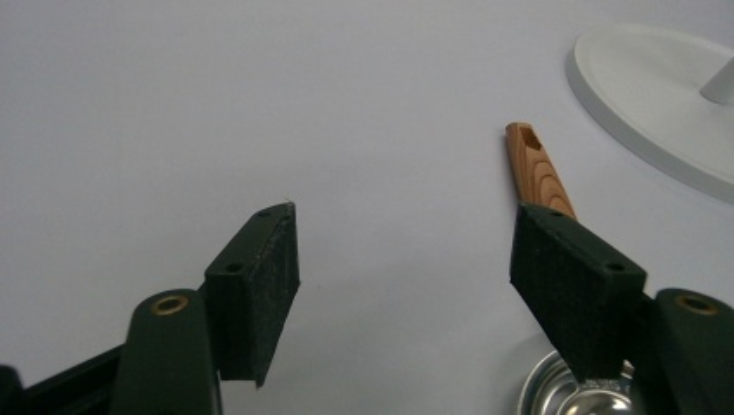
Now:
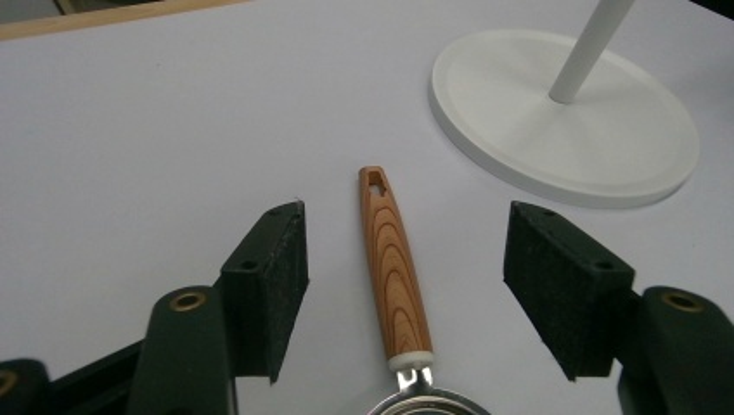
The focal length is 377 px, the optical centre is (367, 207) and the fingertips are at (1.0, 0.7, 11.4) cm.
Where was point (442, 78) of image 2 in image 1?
[585, 58]
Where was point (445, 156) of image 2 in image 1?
[589, 131]
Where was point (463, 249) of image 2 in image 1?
[615, 221]
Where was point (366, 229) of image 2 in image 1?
[519, 179]
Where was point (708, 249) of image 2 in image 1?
out of view
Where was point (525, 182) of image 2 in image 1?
[679, 168]
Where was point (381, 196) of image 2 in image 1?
[537, 150]
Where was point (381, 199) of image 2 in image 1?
[538, 153]
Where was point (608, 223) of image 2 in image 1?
out of view
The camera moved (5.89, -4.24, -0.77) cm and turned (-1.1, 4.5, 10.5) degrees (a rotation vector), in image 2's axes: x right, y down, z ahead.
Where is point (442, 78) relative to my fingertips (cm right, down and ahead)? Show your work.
Match in image 1: (585, 58)
Lens distortion: small
Corrected for the turn = (585, 58) rotated by (1.1, -4.5, -10.5) degrees = (519, 22)
Shift in x = 519 - 442 = 77 px
Pixels from centre = 519 - 367 = 152 px
Depth = (focal length * move right - pixels from centre * move ahead) / shift = (377 * 5.89 - 152 * (-0.77)) / 77 = (2220.53 - (-117.04)) / 77 = 2337.57 / 77 = 30.4 cm
Right of the camera = (x - centre x) * depth / focal length = (442 - 367) * 30.4 / 377 = 6.0 cm
Down from the camera = (y - centre y) * depth / focal length = (78 - 207) * 30.4 / 377 = -10.4 cm
From the fingertips = (right, down, depth) - fingertips = (6.0, -10.4, 30.4) - (1.0, 0.7, 11.4) = (5.0, -11.1, 19.0) cm
Between the fingers? no
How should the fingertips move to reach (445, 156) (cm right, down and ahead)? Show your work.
Match in image 1: (589, 131)
Lens distortion: small
Corrected for the turn = (589, 131) rotated by (1.1, -4.5, -10.5) degrees = (535, 91)
Shift in x = 535 - 445 = 90 px
Pixels from centre = 535 - 367 = 168 px
Depth = (focal length * move right - pixels from centre * move ahead) / shift = (377 * 5.89 - 168 * (-0.77)) / 90 = (2220.53 - (-129.36)) / 90 = 2349.89 / 90 = 26.1 cm
Right of the camera = (x - centre x) * depth / focal length = (445 - 367) * 26.1 / 377 = 5.4 cm
Down from the camera = (y - centre y) * depth / focal length = (156 - 207) * 26.1 / 377 = -3.5 cm
From the fingertips = (right, down, depth) - fingertips = (5.4, -3.5, 26.1) - (1.0, 0.7, 11.4) = (4.4, -4.2, 14.7) cm
Between the fingers? no
